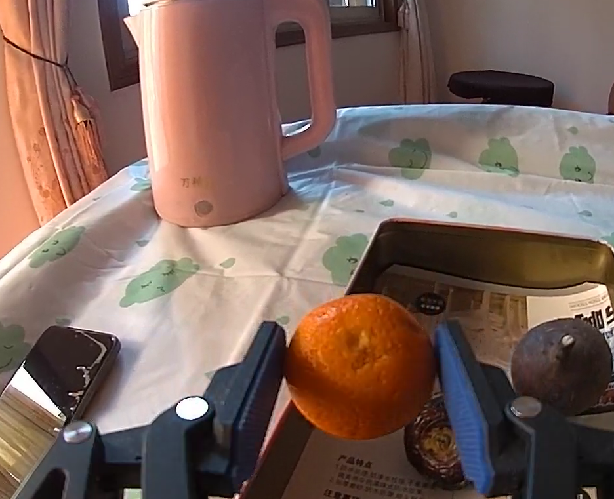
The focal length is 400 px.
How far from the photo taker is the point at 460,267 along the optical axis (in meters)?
0.248

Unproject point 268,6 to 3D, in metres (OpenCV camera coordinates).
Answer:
(-0.040, -0.212, 0.307)

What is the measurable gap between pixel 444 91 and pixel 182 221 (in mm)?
2423

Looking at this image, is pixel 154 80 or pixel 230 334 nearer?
pixel 230 334

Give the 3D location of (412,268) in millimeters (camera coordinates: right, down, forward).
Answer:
(70, 13, 262)

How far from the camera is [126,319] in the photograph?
263 millimetres

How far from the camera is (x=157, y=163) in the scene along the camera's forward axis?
350 mm

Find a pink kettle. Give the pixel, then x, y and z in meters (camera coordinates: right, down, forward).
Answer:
(227, 103), at (-0.071, -0.124, 0.324)

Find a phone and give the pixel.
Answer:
[33,414]

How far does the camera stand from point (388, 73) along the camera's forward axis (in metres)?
2.112

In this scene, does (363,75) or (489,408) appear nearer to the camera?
(489,408)

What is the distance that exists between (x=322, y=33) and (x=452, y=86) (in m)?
1.885

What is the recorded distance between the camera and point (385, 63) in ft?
6.761

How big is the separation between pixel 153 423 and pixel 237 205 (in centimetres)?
30.0

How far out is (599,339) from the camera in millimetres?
141

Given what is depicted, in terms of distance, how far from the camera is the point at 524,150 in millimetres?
375

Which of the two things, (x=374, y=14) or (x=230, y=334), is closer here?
(x=230, y=334)

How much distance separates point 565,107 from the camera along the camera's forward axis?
2.002 m

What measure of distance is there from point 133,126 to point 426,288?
1.013m

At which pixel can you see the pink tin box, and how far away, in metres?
[502,247], 0.227 metres

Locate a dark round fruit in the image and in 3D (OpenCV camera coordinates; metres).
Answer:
(561, 365), at (0.103, 0.050, 0.136)
